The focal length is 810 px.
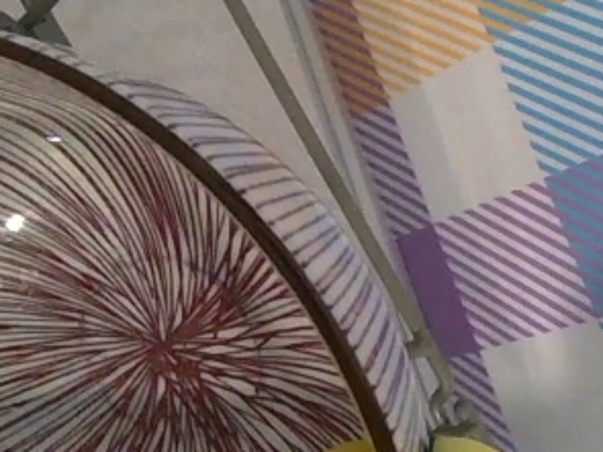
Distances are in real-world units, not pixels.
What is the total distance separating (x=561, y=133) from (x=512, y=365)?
0.495ft

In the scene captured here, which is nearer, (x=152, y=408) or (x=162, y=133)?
(x=162, y=133)

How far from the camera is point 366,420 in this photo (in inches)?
3.00

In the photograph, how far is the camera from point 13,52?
8.9cm

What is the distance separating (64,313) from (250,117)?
0.961 ft

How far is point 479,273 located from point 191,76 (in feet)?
0.720

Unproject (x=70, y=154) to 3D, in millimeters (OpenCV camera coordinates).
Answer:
(-36, -11, 130)

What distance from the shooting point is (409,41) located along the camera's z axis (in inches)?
20.18

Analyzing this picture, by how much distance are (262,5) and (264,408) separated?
0.361 m

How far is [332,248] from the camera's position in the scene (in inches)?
3.36

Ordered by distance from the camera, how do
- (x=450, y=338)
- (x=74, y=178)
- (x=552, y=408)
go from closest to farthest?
(x=74, y=178), (x=552, y=408), (x=450, y=338)

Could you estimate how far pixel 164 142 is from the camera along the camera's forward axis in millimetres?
79

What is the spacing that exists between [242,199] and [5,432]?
91mm

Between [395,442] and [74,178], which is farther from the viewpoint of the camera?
[74,178]

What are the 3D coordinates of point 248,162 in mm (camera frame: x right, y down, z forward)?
(-5, -7, 85)

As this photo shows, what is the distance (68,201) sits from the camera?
136 mm

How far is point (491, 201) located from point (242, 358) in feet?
1.233

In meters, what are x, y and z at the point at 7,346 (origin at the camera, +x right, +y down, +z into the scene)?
(-0.050, 0.021, 0.147)

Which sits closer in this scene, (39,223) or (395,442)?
(395,442)

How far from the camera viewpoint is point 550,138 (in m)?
0.453

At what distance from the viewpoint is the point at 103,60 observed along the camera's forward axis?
38.2 centimetres

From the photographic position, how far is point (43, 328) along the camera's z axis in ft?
0.481

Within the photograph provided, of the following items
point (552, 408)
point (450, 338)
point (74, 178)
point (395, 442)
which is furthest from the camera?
point (450, 338)
